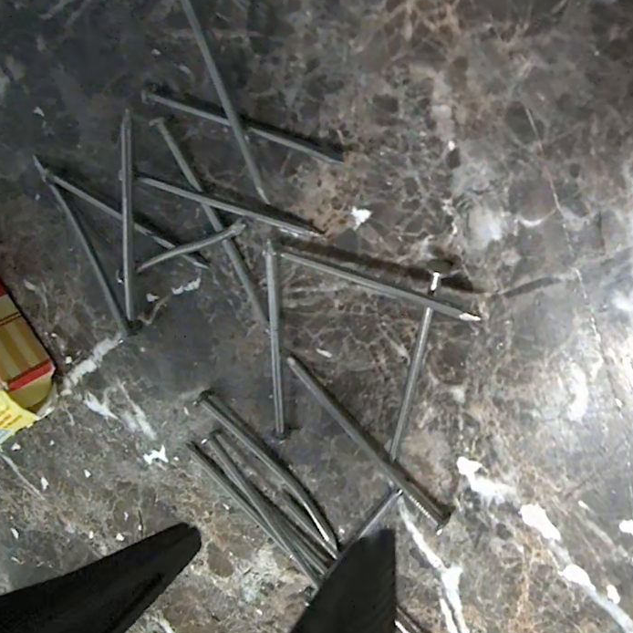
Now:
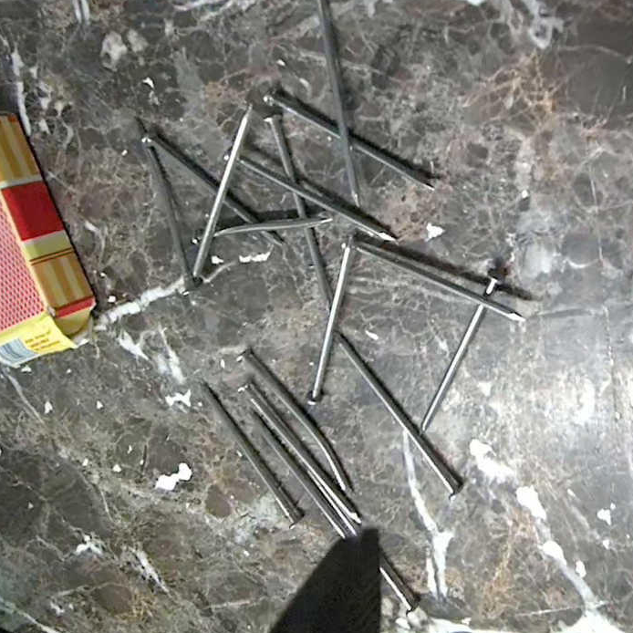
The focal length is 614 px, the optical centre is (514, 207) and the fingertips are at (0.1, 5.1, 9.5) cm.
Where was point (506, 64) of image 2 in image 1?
out of view
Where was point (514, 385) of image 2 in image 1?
[491, 385]
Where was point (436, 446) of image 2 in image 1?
[415, 472]
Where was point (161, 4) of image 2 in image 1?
[27, 17]
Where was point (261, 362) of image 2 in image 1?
[222, 403]
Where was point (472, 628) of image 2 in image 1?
out of view
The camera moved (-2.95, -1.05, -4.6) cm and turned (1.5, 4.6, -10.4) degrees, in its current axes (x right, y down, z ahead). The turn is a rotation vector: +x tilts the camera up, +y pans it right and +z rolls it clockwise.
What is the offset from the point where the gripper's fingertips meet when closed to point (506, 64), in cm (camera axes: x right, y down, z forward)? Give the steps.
In image 1: out of view, so can't triangulate
Depth by eye ≈ 19.5 cm
Right of the camera ≈ -0.2 cm
Down from the camera ≈ -4.2 cm
Offset = (right, down, depth) - fingertips = (-0.2, -4.2, 19.5) - (0.1, 5.1, 9.5) = (-0.3, -9.3, 10.0) cm
Is that point where the fingertips would close? no
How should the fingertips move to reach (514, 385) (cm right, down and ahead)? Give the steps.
In image 1: (491, 385)
Lens distortion: small
With the camera's turn undone = (491, 385) rotated by (-1.5, -4.6, 10.4) degrees = (407, 392)
Shift in x = 407 - 514 = -107 px
Pixels from centre = 407 - 514 = -107 px
Depth = (focal length * move right - pixels from centre * move ahead) / shift = (614 * (-2.95) - (-107) * (-4.6)) / (-107) = (-1811.3 - 492.2) / (-107) = -2303.5 / (-107) = 21.5 cm
Right of the camera ≈ 0.0 cm
Down from the camera ≈ 5.8 cm
Offset = (right, down, depth) - fingertips = (0.0, 5.8, 21.5) - (0.1, 5.1, 9.5) = (-0.1, 0.7, 12.0) cm
Is that point where the fingertips would close? no
